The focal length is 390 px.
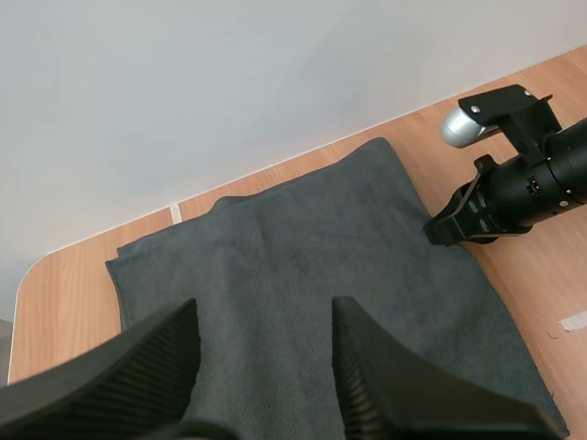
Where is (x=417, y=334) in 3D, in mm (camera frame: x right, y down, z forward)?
(117, 108, 365)

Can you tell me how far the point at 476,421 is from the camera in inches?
2.06

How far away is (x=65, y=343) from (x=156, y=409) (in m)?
0.42

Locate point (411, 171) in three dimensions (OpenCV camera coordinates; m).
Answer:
(0.139, -0.057, 0.459)

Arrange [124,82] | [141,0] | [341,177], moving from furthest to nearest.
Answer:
[341,177] > [124,82] > [141,0]

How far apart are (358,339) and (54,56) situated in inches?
13.53

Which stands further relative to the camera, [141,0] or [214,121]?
[214,121]

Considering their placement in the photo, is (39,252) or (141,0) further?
(39,252)

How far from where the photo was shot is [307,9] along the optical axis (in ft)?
1.13

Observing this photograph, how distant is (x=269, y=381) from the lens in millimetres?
373

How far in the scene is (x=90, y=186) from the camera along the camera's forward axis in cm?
44.0

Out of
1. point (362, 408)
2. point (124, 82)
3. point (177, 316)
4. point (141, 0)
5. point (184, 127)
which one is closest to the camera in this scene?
point (362, 408)

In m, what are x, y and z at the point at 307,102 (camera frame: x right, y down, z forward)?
(0.016, -0.132, 0.436)

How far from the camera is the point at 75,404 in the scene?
65 millimetres

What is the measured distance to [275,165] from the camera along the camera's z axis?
0.51 metres

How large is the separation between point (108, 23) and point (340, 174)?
28.1 centimetres

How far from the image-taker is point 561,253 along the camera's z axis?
14.75 inches

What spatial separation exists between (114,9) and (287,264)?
0.915ft

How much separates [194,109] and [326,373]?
28.8 centimetres

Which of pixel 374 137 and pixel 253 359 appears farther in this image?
pixel 374 137

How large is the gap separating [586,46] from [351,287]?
1.481ft

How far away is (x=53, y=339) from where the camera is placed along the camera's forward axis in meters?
0.45

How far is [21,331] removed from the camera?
0.46 meters
